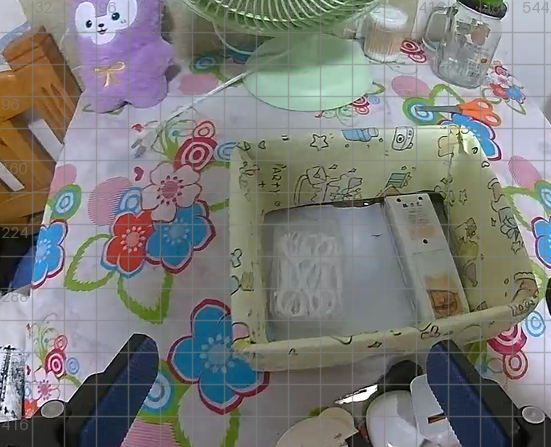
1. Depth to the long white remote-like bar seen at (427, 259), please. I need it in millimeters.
266
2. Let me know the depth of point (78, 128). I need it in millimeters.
429
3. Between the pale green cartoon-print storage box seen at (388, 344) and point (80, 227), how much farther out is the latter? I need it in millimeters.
167
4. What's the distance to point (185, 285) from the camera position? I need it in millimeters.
301
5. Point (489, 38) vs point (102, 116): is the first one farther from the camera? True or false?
false
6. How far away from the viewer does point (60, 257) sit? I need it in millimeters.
326
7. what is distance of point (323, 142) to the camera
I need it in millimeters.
250
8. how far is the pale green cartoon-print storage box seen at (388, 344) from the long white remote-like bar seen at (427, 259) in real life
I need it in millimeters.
117
